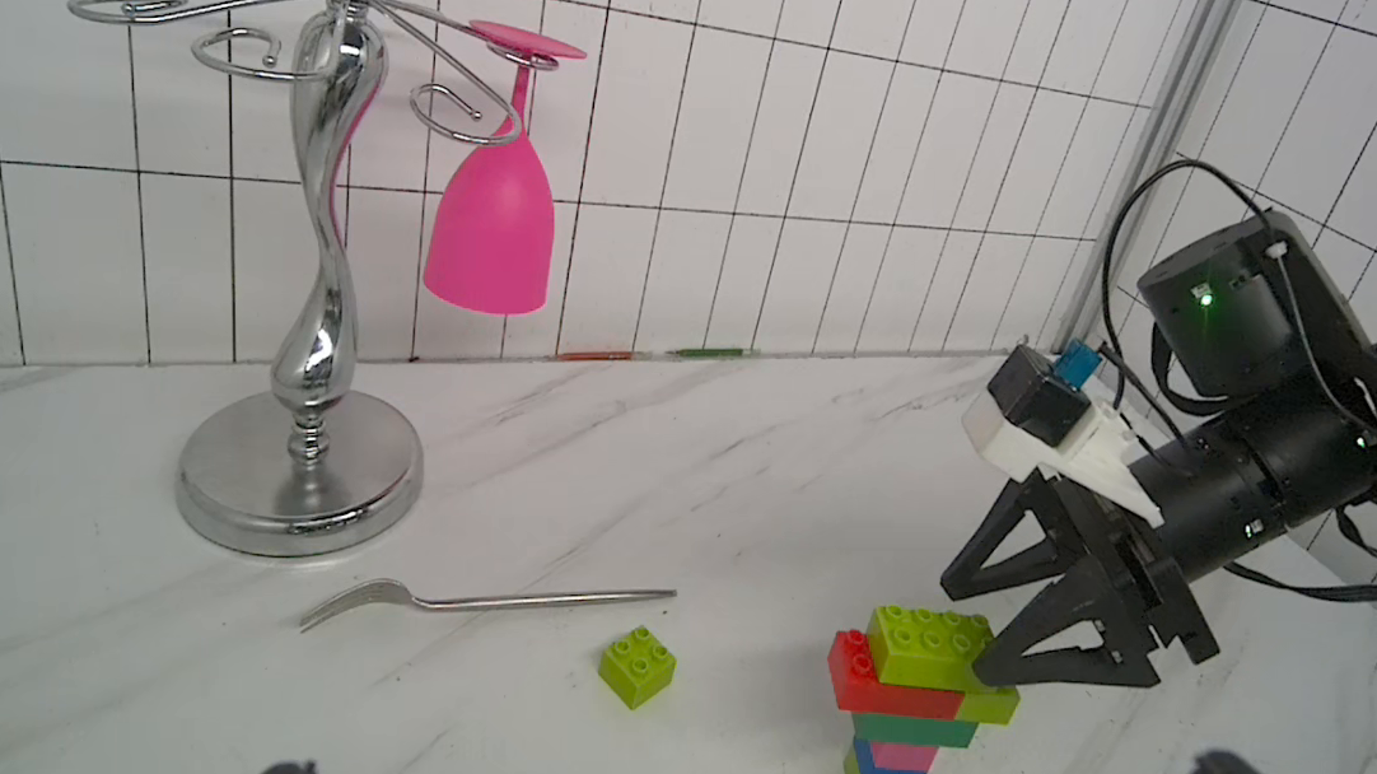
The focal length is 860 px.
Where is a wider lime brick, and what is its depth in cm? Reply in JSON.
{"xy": [923, 643], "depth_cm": 42.8}
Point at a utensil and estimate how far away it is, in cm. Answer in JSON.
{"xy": [379, 591], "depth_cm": 50.1}
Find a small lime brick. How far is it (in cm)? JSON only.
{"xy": [634, 665], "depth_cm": 48.5}
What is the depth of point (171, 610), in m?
0.459
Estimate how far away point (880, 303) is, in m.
0.965
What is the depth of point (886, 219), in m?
0.910
